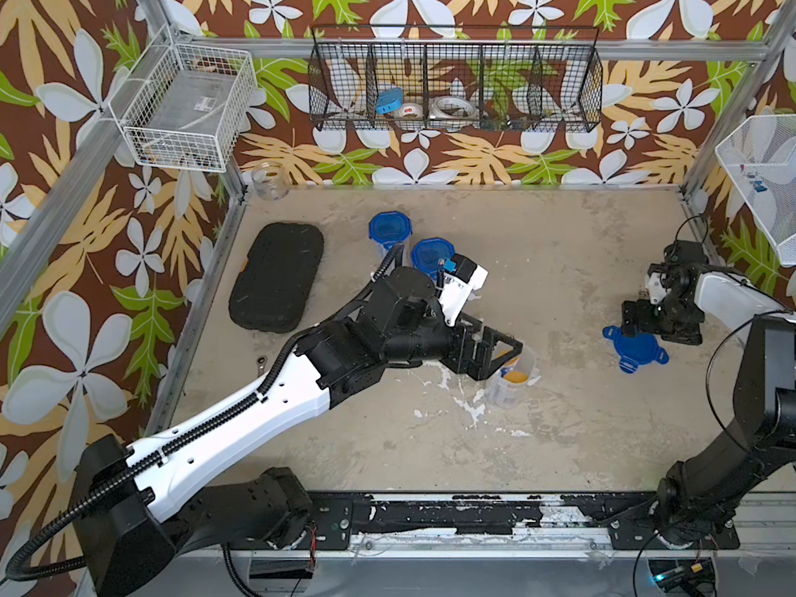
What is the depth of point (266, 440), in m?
0.48
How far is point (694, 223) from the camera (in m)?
1.23
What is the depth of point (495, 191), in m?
1.25
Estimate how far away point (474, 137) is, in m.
1.14
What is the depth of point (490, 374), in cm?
60.4
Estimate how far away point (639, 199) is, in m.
1.23
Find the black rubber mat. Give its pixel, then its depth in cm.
(271, 289), 96.4 cm
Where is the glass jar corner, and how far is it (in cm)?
(272, 181), 124.3 cm
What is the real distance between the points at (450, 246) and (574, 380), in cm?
35.3
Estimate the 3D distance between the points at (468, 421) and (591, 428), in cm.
22.2
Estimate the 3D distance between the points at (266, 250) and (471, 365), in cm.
60.4
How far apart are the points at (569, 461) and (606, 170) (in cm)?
72.7
